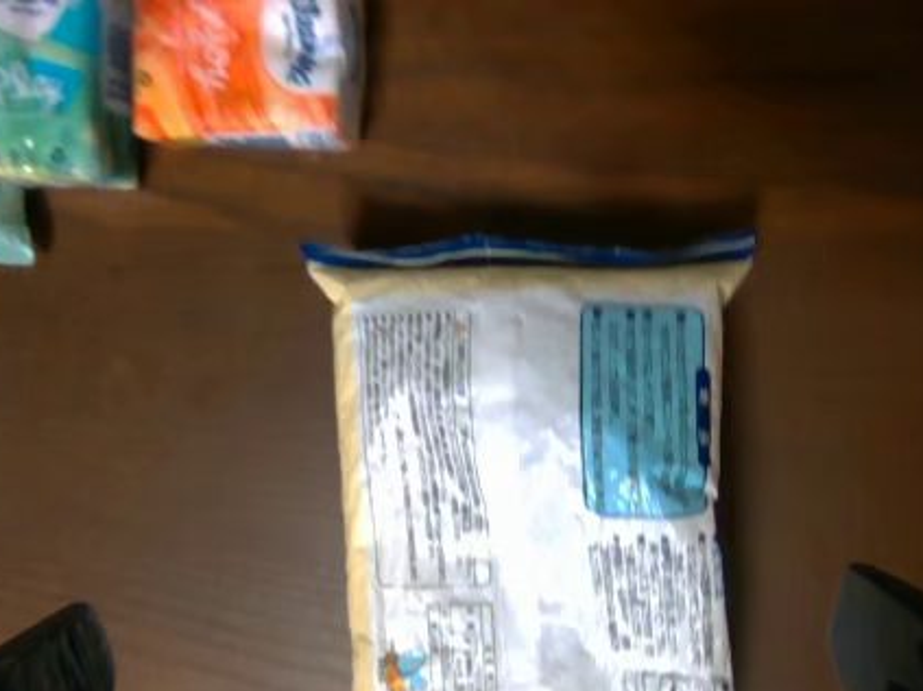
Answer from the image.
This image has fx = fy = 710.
**Question:** Starting from the middle of the photo, should the arm slide left or right to avoid the mint-green flushable wipes pack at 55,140?
**Answer:** right

**Question:** Which way does the orange box at 249,64 travel if it's shoved inward, toward the photo's middle, left or right?
**Answer:** right

